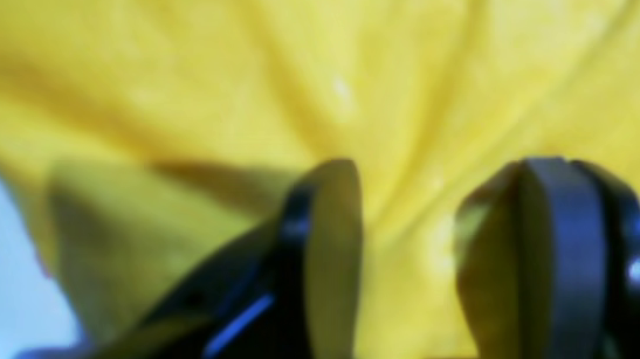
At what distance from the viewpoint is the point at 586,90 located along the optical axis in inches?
4.49

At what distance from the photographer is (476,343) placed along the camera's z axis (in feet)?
0.35

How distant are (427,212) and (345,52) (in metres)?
0.03

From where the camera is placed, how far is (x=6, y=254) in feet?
0.39

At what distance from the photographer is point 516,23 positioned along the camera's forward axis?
0.388ft

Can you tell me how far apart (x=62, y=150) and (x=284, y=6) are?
0.152 feet

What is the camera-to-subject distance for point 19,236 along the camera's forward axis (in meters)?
0.12

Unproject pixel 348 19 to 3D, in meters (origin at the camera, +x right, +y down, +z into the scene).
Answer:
(0.006, -0.029, 0.124)

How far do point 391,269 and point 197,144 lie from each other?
0.136 ft

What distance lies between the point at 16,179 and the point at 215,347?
0.06 metres

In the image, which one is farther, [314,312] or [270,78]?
[270,78]

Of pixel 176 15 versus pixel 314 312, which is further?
pixel 176 15

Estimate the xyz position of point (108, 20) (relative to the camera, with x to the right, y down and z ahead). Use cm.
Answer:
(-3.6, -2.8, 12.7)

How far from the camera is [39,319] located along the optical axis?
0.384 feet

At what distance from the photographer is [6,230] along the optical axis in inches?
4.77

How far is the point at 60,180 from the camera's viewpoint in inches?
4.76

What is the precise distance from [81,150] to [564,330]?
3.47 inches

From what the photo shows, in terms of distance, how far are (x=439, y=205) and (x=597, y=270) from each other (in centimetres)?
3.7

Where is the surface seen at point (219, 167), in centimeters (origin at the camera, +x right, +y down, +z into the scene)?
(-1.7, -0.2, 12.1)

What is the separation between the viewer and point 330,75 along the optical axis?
0.12 m
